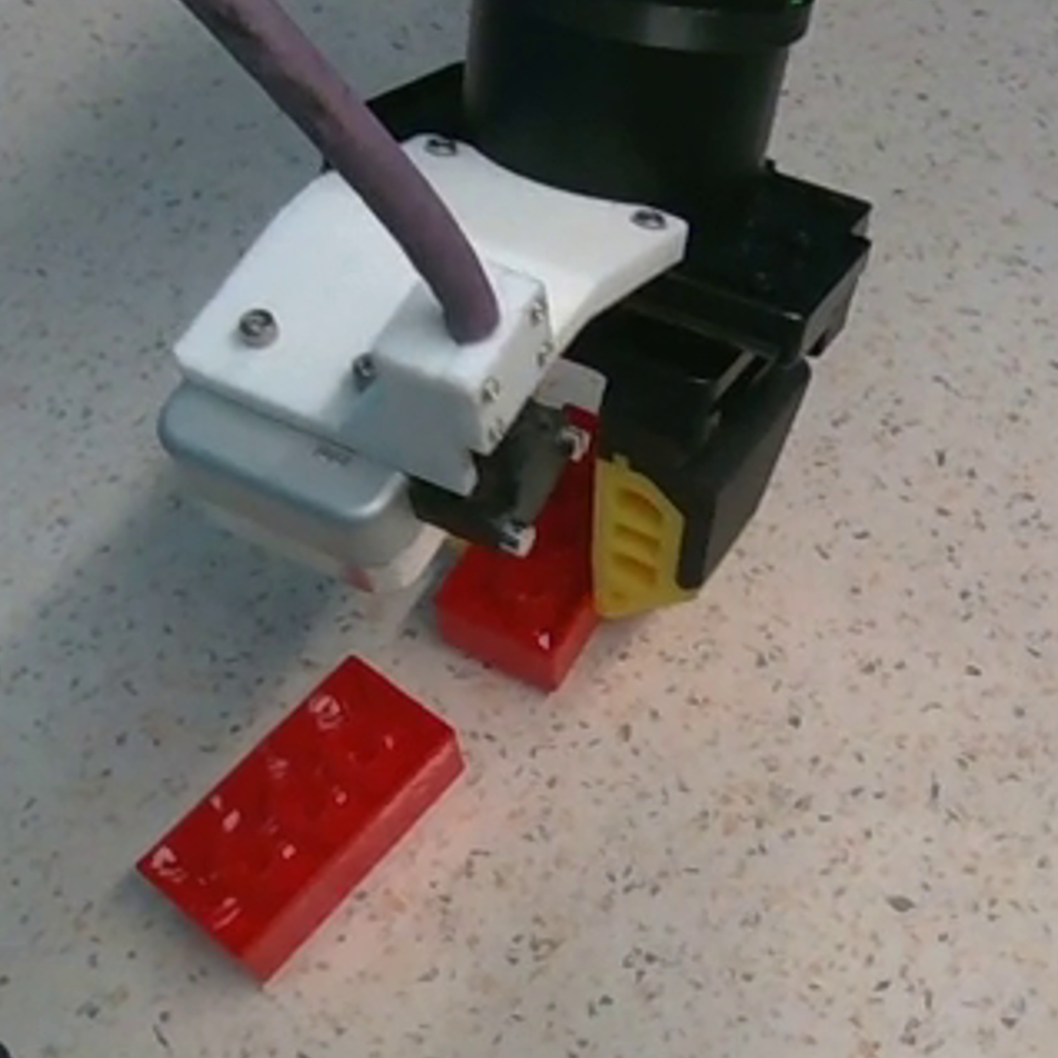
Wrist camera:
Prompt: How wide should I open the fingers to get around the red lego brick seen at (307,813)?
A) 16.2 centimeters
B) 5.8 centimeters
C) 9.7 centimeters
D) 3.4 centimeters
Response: D

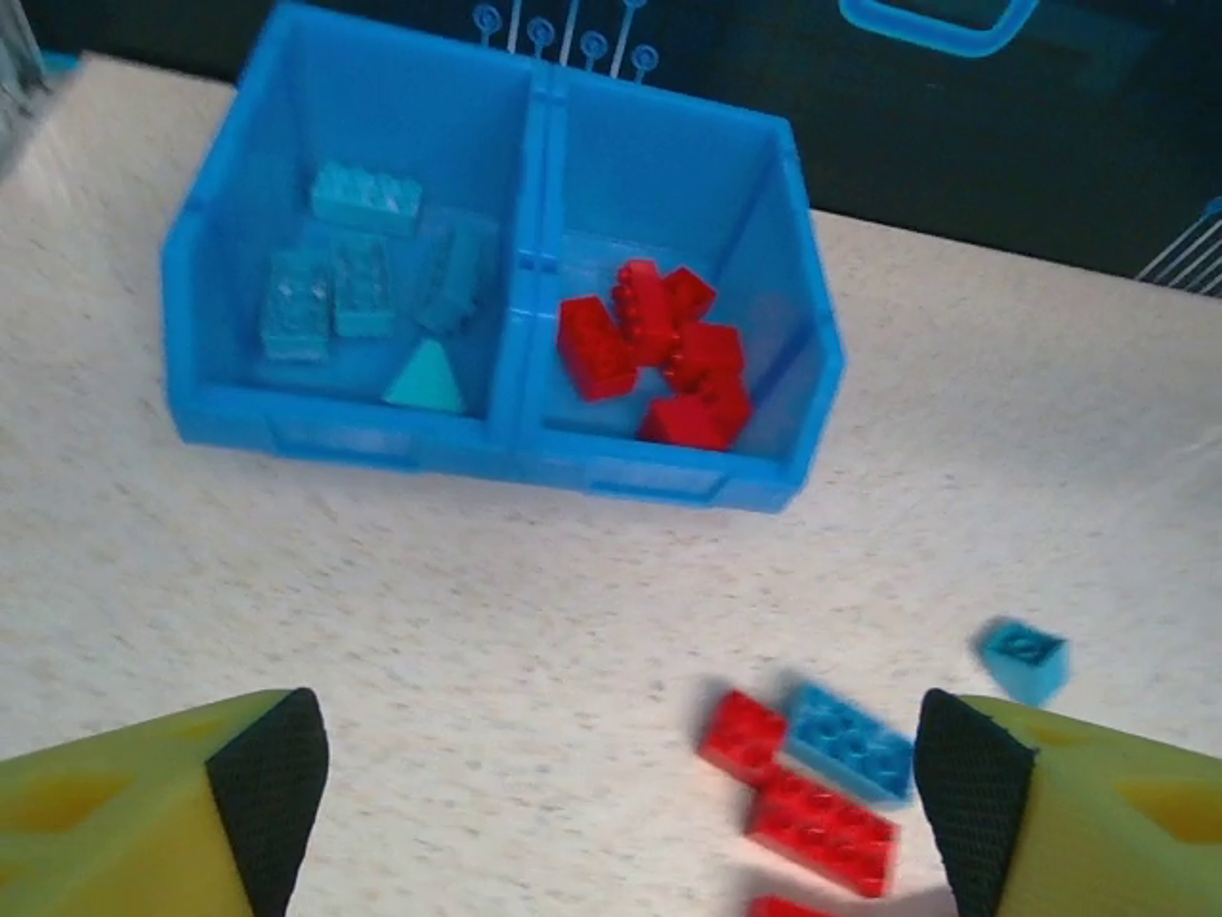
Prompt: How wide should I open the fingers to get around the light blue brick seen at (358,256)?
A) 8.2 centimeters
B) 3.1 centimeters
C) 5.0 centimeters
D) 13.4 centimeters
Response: B

